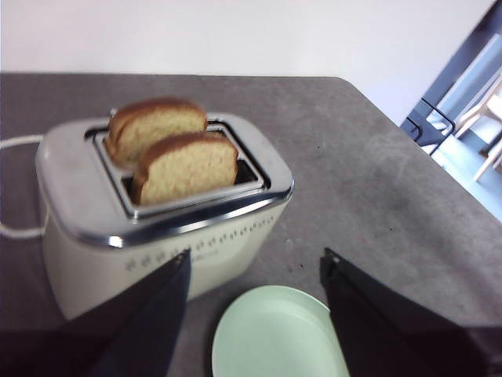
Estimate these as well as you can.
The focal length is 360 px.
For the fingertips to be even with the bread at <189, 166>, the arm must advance 8.3 inches.
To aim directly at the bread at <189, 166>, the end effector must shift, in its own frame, down.
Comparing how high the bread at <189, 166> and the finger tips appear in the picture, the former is higher.
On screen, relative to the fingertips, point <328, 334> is lower.
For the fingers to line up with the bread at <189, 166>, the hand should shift 2.5 inches left.
